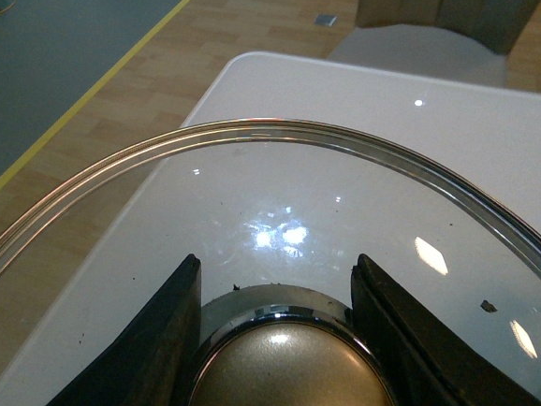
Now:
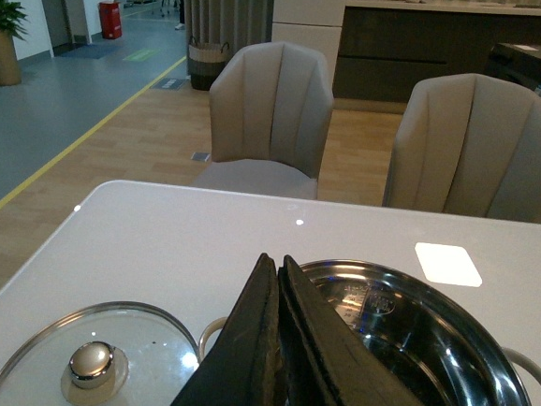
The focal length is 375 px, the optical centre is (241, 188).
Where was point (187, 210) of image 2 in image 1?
[366, 102]
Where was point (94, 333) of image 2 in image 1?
hidden
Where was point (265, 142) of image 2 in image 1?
[433, 1]
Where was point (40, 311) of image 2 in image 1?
[183, 240]
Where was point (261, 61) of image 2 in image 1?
out of view
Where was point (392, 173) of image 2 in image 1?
out of view
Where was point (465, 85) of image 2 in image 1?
out of view
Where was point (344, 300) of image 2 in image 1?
out of view
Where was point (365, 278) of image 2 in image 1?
out of view
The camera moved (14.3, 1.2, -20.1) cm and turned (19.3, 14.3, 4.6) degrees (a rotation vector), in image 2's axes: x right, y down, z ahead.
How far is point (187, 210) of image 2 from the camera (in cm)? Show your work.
In image 1: (366, 102)
Lens distortion: small
Corrected for the turn = (366, 102) rotated by (-19.3, -14.3, -4.6) degrees = (264, 226)
Disparity in x = 264 − 187 = 77 px
Pixels from centre = 264 − 241 = 23 px
Depth = (focal length × move right − pixels from centre × move ahead) ÷ disparity = (375 × 14.3 − 23 × (-20.1)) ÷ 77 = (5362.5 − (-462.3)) ÷ 77 = 5824.8 ÷ 77 = 75.6 cm
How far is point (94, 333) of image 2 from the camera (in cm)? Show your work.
In image 1: hidden, so can't triangulate
Estimated depth ≈ 48.4 cm
